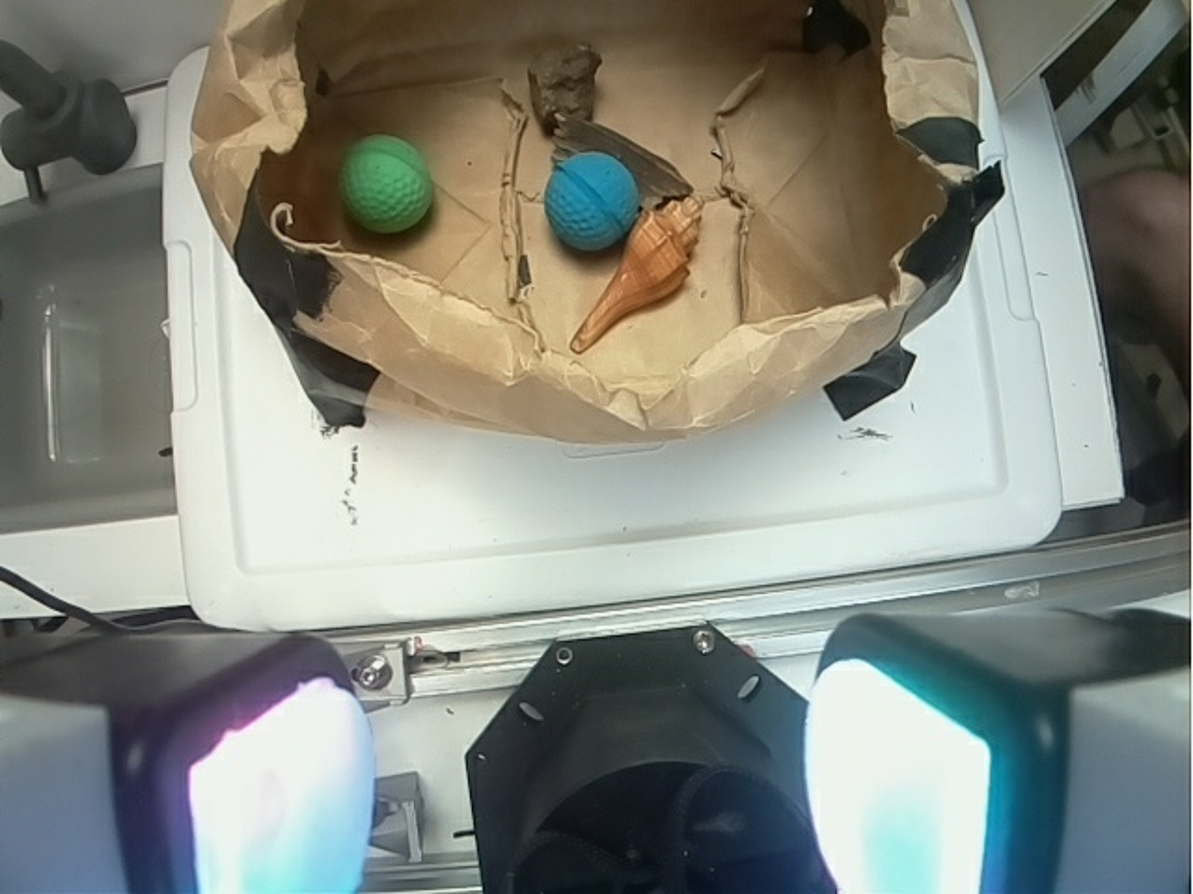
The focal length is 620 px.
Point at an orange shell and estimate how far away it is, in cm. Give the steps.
Position in the image: (644, 274)
Opposite edges: (618, 265), (671, 294)
Apparent size = sqrt((671 - 618)^2 + (294 - 265)^2) = 60 px
Actual size: about 2.7 cm
Depth = focal length * actual size / apparent size = 620 * 2.7 / 60 = 27.9 cm
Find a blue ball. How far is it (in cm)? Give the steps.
Position in the image: (593, 203)
Opposite edges: (592, 151), (592, 252)
Apparent size = 252 - 151 = 101 px
Actual size: about 4.1 cm
Depth = focal length * actual size / apparent size = 620 * 4.1 / 101 = 25.2 cm
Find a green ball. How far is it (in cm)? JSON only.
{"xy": [386, 183], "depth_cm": 25.3}
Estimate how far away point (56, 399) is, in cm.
32.9
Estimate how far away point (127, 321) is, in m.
0.329
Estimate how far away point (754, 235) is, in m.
0.283
